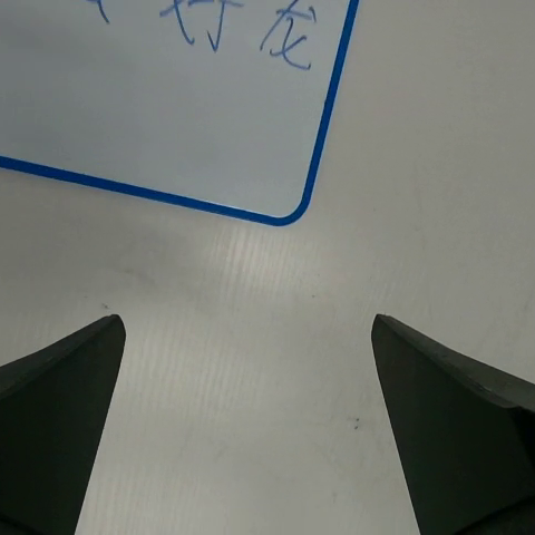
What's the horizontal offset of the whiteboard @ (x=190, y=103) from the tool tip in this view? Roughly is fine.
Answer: left by 33 millimeters
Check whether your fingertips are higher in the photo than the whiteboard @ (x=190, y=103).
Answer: no
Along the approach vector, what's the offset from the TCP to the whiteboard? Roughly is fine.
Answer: 149 millimeters
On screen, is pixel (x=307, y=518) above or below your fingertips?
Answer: below
